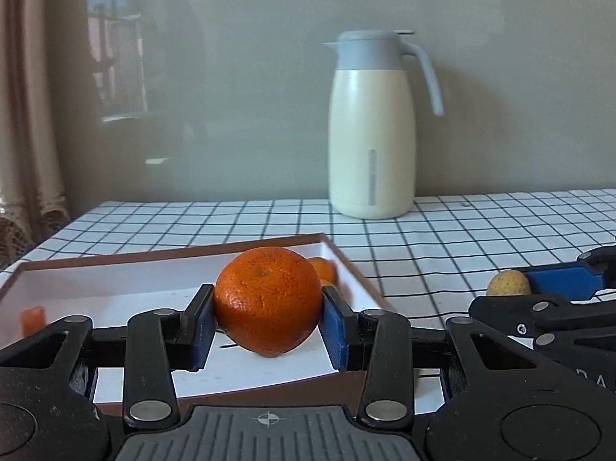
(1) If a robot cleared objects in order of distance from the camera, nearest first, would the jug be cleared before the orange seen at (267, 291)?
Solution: no
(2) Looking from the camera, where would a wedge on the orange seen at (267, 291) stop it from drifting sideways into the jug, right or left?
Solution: right
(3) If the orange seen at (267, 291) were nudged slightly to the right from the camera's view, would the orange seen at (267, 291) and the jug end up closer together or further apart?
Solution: closer together
